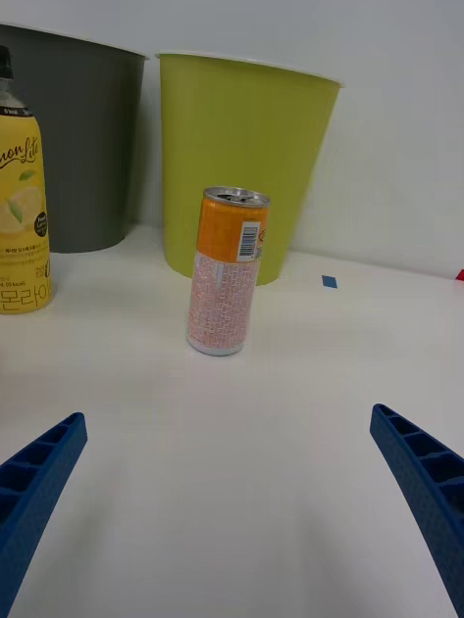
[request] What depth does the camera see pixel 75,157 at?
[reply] Depth: 419 millimeters.
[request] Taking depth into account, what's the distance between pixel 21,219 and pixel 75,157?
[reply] They're about 148 millimeters apart.
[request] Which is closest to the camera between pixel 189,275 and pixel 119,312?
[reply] Pixel 119,312 sits closer.
